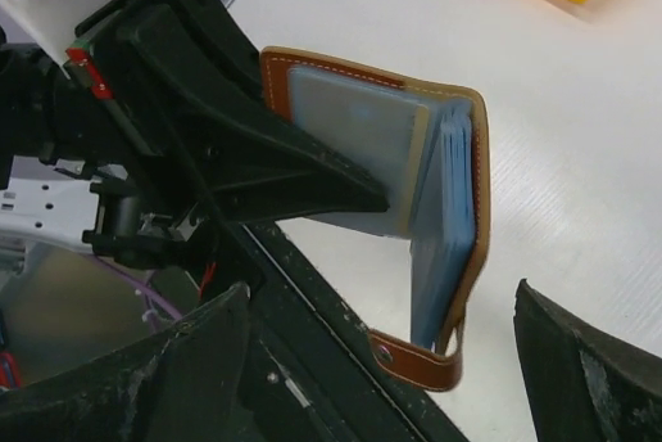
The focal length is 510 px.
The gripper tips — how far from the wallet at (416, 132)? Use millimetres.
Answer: roughly 81 millimetres
